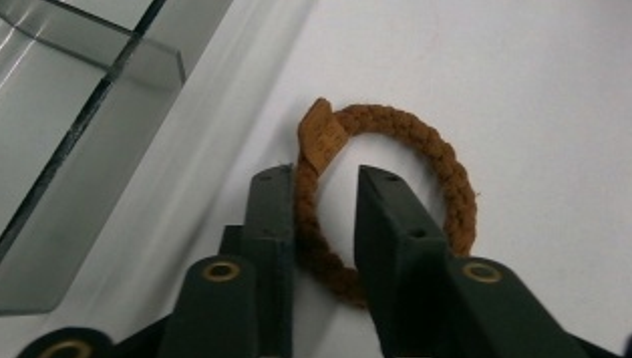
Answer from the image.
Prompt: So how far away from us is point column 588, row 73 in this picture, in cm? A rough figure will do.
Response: about 14 cm

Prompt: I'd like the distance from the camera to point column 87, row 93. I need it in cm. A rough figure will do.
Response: about 11 cm

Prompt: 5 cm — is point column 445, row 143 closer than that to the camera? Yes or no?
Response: no

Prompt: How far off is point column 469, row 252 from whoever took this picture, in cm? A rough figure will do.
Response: about 11 cm

